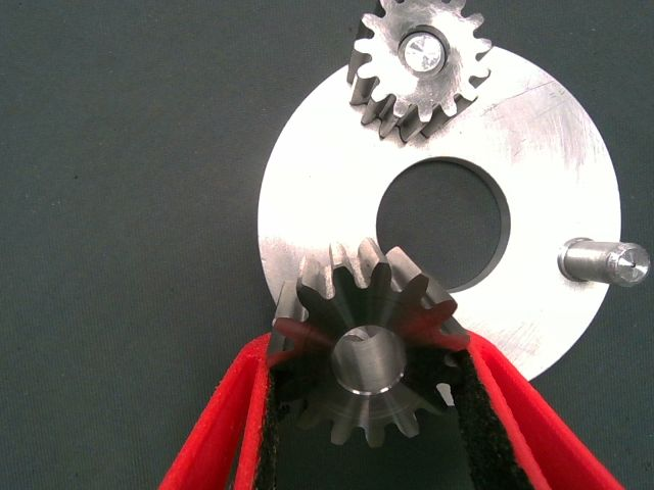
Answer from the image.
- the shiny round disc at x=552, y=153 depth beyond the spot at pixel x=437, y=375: 6.6cm.
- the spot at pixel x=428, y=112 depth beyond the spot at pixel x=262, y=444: 5.3cm.
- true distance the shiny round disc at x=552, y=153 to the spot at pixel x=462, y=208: 3.9cm.
